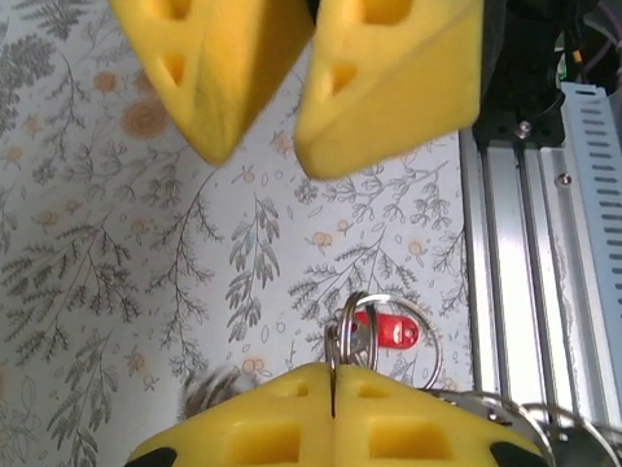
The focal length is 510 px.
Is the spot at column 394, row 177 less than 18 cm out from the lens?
No.
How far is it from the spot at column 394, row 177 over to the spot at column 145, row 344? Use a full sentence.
Measured in 3D, the distance from the spot at column 394, row 177 to the spot at column 145, row 344 is 21.5 cm.
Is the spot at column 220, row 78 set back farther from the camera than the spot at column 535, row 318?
No.
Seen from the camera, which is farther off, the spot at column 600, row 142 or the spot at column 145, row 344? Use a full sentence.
From the camera's viewpoint, the farther of the spot at column 600, row 142 and the spot at column 145, row 344 is the spot at column 600, row 142.
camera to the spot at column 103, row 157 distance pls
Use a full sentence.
Measured from the camera, the spot at column 103, row 157 is 39.6 cm away.
